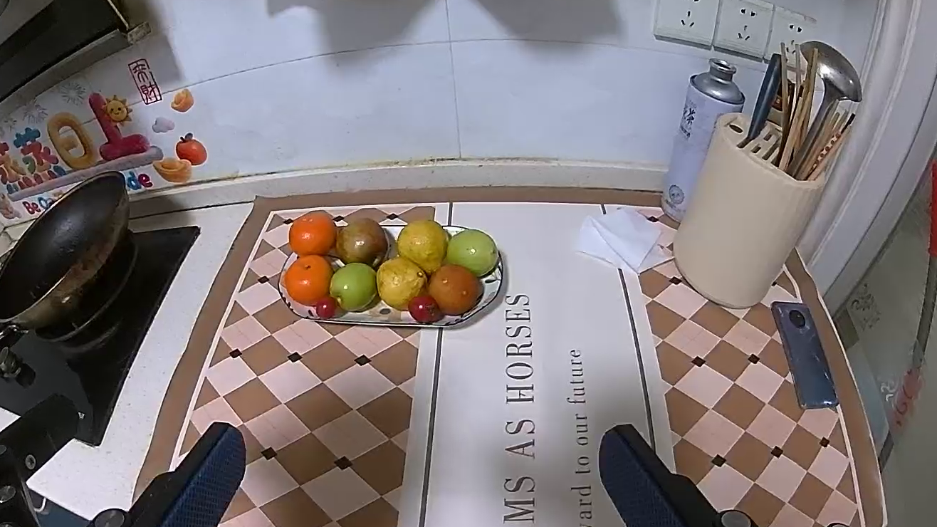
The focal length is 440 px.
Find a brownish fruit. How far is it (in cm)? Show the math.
Pixel: (453, 285)
Edges: (436, 270), (472, 306)
Size in the image = sqrt((472 - 436)^2 + (306 - 270)^2) = 51 px
Actual size ≈ 5.6 cm
Depth = focal length * actual size / size in the image = 440 * 5.6 / 51 = 48.3 cm
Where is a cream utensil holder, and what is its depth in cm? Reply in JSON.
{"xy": [745, 218], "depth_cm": 38.0}
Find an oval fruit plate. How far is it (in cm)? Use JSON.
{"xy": [378, 315], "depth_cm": 51.5}
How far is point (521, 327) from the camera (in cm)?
49.4
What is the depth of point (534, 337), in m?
0.48
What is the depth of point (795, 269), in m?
0.49
